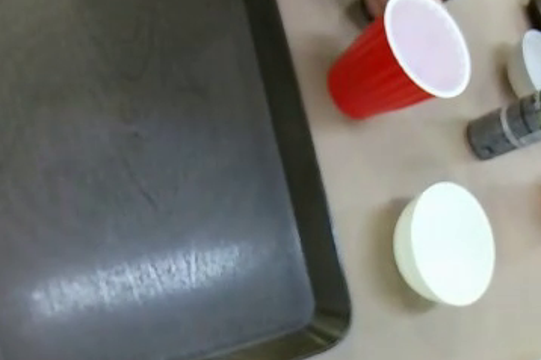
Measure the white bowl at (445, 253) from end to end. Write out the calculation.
Actual size ≈ 11.8 cm
Opposite edges: (445, 182), (445, 303)
Size in pixels = 303 - 182 = 121 px
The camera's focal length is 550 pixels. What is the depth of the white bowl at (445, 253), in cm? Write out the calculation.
Distance from the camera = focal length * actual size / size in pixels = 550 * 11.8 / 121 = 53.6 cm
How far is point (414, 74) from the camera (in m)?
0.417
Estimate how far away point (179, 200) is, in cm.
40.6
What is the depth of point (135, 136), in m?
0.394
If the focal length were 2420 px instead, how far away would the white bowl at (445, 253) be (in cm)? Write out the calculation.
Distance from the camera = focal length * actual size / size in pixels = 2420 * 11.8 / 121 = 236.0 cm
